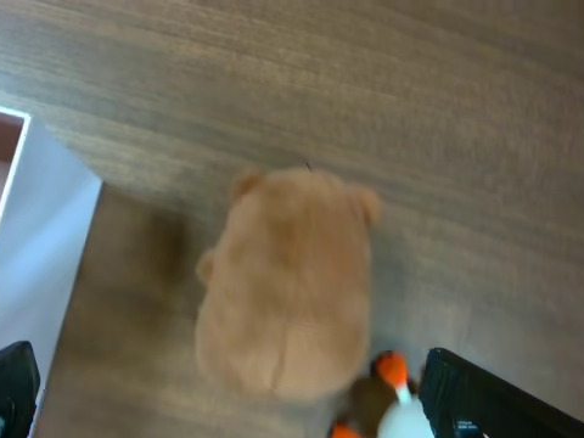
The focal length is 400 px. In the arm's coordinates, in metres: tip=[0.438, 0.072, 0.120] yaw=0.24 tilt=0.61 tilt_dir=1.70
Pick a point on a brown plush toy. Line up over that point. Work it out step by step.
Brown plush toy: pixel (291, 286)
Going straight down, the gripper lands at: (224, 334)
Offset right in the image ≈ 0.024 m
Offset up in the image ≈ 0.019 m
Image right, in the arm's axes = (cos(yaw), sin(yaw)) = (cos(0.24), sin(0.24)) = (0.971, 0.238)
Image up, in the arm's axes = (-sin(yaw), cos(yaw)) = (-0.238, 0.971)
Move = offset right × image right + offset up × image up = 0.024 × (0.971, 0.238) + 0.019 × (-0.238, 0.971) = (0.019, 0.024) m
New position = tip + move = (0.438, 0.072) + (0.019, 0.024) = (0.457, 0.096) m
Distance to move = √(0.019² + 0.024²) = 0.031 m
Lined up before the move (within 0.02 m)? 0.031 ≥ 0.02, so no
